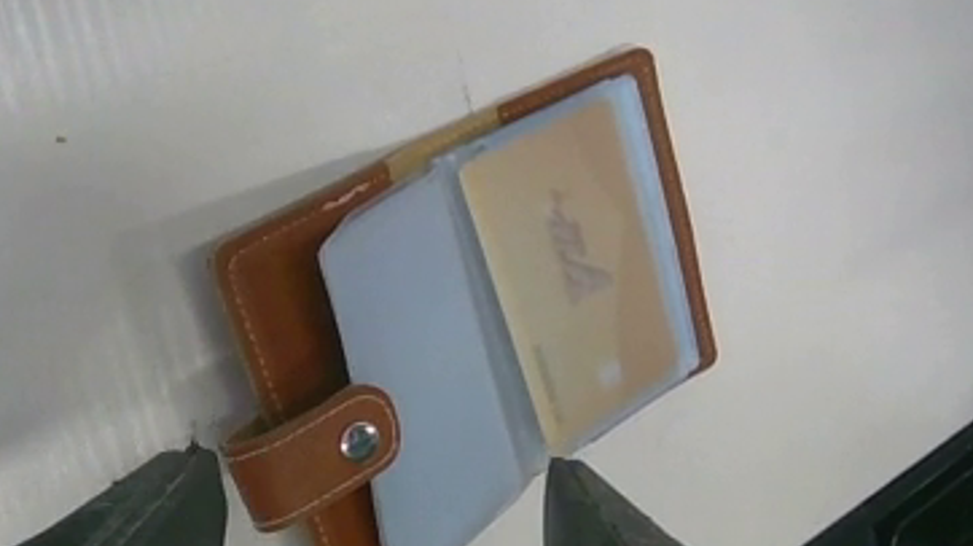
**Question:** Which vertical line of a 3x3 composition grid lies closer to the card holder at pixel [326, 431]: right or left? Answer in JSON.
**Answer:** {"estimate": "left"}

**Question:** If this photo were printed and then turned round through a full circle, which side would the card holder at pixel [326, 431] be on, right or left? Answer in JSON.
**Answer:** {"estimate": "left"}

